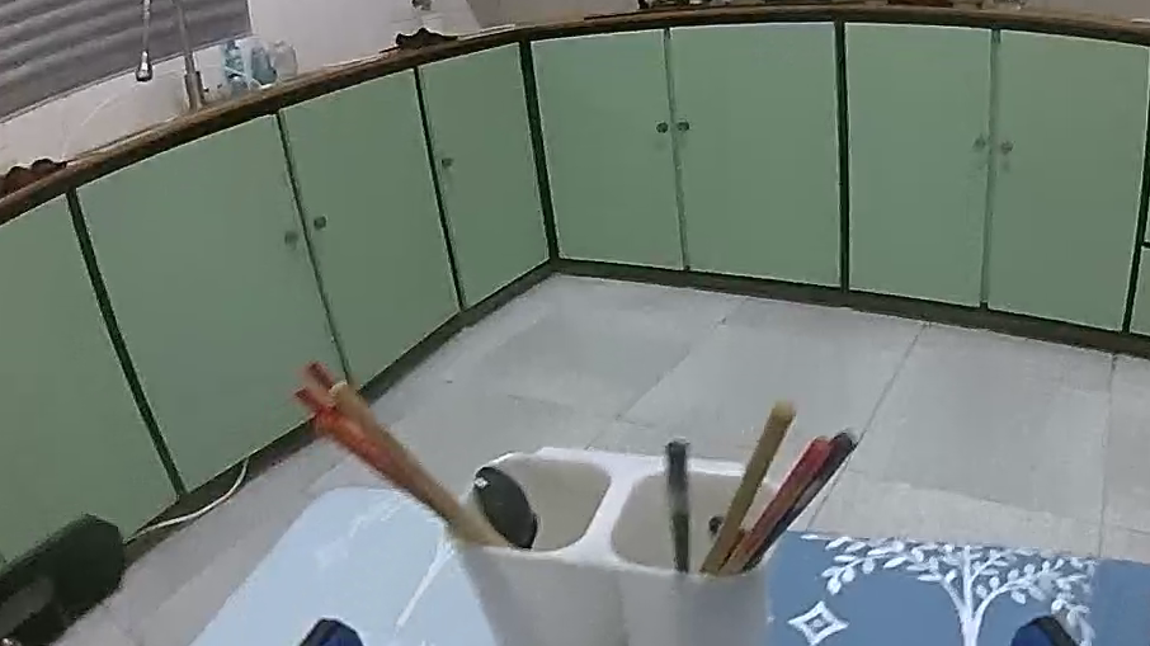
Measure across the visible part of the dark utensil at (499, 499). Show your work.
Physical span ≈ 4.2 cm
Opposite edges: (476, 476), (536, 535)
Span in pixels = sqrt((536 - 476)^2 + (535 - 476)^2) = 84 px
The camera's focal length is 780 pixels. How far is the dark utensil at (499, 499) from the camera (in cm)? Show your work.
Depth = focal length * physical span / span in pixels = 780 * 4.2 / 84 = 39.0 cm
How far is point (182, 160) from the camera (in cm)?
121.9
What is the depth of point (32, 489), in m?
1.065
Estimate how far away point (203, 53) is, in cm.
163.9
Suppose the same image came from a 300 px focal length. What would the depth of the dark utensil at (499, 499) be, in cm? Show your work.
Depth = focal length * physical span / span in pixels = 300 * 4.2 / 84 = 15.0 cm
